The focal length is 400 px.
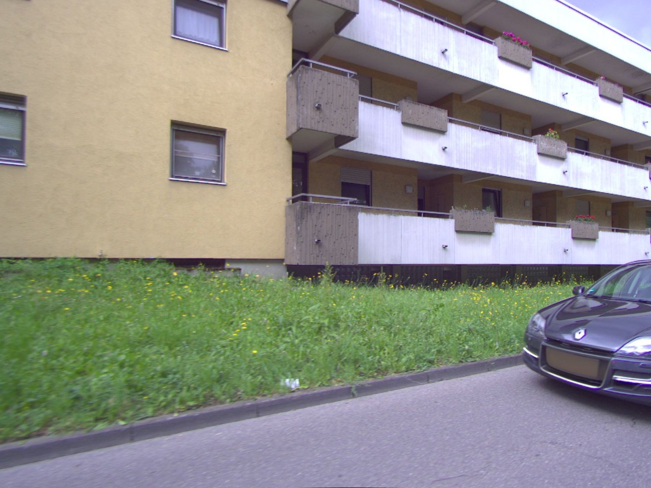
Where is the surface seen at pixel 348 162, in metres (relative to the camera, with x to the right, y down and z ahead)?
(0.68, -2.29, 11.65)

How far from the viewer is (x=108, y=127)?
24.9 ft

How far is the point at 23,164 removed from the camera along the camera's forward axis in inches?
276

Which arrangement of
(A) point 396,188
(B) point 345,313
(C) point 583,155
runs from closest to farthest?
(B) point 345,313
(A) point 396,188
(C) point 583,155

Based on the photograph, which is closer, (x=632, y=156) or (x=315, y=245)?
(x=315, y=245)

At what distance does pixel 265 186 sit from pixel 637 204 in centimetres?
1995

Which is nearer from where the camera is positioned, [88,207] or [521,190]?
[88,207]

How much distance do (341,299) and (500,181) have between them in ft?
34.4

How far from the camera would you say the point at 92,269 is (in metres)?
6.77

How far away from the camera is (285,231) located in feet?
28.9

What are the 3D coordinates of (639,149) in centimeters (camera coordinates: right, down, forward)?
(1600, -463, 1940)

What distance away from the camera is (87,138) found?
7475 mm

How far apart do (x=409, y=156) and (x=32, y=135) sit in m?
8.15

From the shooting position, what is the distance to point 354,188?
12680 millimetres

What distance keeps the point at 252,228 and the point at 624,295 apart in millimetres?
6682

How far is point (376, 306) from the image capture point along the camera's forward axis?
5.80 meters

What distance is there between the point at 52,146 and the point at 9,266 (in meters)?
2.09

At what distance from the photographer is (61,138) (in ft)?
23.8

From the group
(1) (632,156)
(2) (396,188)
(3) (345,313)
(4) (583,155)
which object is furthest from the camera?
(1) (632,156)

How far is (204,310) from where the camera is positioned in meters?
5.34

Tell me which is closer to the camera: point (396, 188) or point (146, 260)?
point (146, 260)

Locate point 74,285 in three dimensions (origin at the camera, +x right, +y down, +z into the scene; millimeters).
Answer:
(-3651, 579, 6115)

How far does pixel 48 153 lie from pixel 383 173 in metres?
8.23
